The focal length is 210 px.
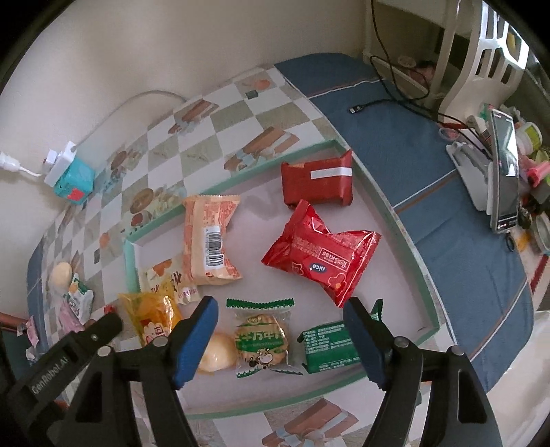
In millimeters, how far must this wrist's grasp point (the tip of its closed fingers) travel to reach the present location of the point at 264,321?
53

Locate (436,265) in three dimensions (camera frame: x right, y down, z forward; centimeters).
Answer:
(17.0, 2.5, 18.0)

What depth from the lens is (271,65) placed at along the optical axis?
31.4 centimetres

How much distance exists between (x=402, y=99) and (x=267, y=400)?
466mm

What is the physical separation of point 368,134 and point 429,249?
16.6 cm

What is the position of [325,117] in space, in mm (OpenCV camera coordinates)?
(66, -176, 256)

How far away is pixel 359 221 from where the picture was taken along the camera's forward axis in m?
0.20

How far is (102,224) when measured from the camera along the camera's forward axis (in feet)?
0.91

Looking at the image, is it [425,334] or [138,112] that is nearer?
[425,334]

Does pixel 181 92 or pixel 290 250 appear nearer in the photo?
pixel 290 250

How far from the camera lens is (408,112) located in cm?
24.2

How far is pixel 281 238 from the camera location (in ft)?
0.62

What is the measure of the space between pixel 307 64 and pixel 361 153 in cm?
26.3

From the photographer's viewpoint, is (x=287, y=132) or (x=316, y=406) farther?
(x=287, y=132)

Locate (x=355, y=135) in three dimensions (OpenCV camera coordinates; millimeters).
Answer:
(101, -141, 240)

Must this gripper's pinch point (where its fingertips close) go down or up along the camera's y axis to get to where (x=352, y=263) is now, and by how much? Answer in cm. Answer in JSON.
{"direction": "up", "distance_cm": 1.9}

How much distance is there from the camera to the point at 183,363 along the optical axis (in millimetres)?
66

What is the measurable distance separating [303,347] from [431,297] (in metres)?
0.13

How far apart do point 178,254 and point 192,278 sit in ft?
0.16

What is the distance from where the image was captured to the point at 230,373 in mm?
182

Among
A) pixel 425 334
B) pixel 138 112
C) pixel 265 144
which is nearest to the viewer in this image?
pixel 425 334

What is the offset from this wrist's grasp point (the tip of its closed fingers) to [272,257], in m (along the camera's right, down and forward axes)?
(-0.007, -0.023, 0.057)

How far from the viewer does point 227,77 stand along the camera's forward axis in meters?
0.33

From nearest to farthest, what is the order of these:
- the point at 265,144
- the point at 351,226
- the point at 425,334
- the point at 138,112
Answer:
1. the point at 425,334
2. the point at 351,226
3. the point at 265,144
4. the point at 138,112

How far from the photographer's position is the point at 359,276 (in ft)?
0.56

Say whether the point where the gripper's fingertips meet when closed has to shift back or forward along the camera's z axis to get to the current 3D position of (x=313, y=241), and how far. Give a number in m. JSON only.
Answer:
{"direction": "forward", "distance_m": 0.036}

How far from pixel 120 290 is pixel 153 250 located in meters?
0.09
